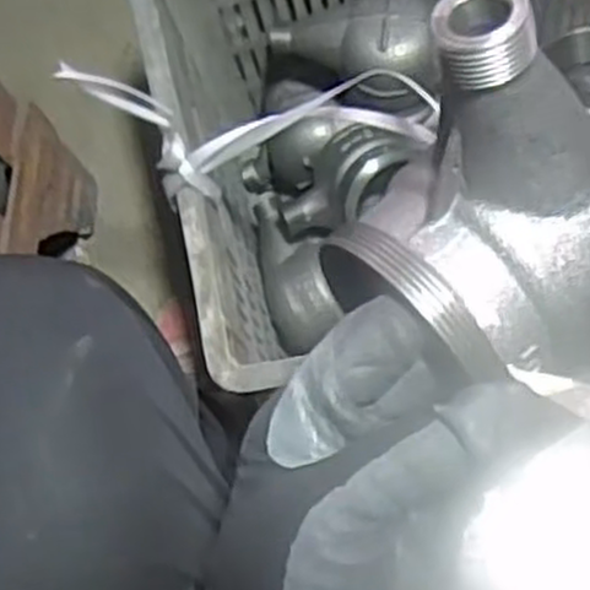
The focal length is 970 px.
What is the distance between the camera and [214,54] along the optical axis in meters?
0.752

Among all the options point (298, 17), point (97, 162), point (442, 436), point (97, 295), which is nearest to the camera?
point (442, 436)

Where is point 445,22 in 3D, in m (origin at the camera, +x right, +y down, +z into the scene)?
(0.036, -0.065, 0.238)

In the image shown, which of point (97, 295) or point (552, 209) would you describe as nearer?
point (552, 209)

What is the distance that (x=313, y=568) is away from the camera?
241mm

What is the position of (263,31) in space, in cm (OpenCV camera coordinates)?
(-2.2, -19.1, 73.4)

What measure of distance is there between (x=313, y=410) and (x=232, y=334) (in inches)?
11.46

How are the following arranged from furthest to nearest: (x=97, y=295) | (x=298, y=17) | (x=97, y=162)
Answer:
(x=97, y=162) > (x=298, y=17) > (x=97, y=295)

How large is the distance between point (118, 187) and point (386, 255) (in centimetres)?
62.9

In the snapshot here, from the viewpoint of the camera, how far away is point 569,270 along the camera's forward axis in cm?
26.2

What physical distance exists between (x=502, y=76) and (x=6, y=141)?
1.693ft

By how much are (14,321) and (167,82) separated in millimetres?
255

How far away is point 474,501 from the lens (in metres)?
0.254

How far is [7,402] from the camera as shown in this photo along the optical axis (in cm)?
36.8

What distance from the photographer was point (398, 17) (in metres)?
0.687

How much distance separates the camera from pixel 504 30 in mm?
236

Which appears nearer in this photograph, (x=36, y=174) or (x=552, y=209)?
(x=552, y=209)

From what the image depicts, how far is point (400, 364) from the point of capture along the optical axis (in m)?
0.269

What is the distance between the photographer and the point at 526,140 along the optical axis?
24.8 centimetres

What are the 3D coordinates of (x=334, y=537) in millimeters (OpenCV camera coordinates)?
(10, 62, 243)

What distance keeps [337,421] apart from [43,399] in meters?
0.144
